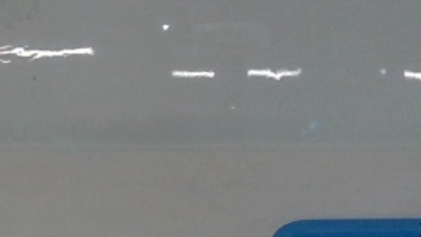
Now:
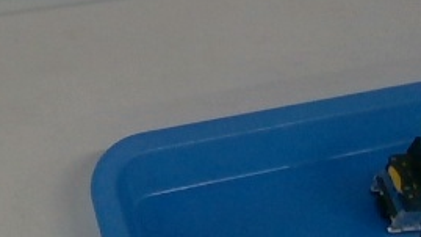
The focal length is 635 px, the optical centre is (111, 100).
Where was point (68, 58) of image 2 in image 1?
[251, 180]
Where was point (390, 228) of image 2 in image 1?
out of view
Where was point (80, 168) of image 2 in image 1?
out of view
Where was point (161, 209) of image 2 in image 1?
out of view
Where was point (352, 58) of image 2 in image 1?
out of view
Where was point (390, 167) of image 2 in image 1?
out of view
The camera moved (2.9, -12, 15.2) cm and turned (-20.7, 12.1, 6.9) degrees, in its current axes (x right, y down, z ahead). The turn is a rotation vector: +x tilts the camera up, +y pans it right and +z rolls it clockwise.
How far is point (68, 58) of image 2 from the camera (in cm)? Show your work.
In image 1: (251, 180)
Lens distortion: small
Without the rotation = (251, 180) rotated by (20.7, -12.1, -6.9) degrees = (110, -62)
Parallax in y = -62 - 58 = -120 px
Pixels from centre = -62 - 100 = -162 px
Depth = (focal length × move down - pixels from centre × move ahead) / parallax = (635 × (-12) - (-162) × 15.2) / (-120) = (-7620 - (-2462.4)) / (-120) = -5157.6 / (-120) = 43.0 cm
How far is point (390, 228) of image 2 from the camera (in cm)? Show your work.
In image 1: out of view, so can't triangulate
Depth ≈ 34.3 cm
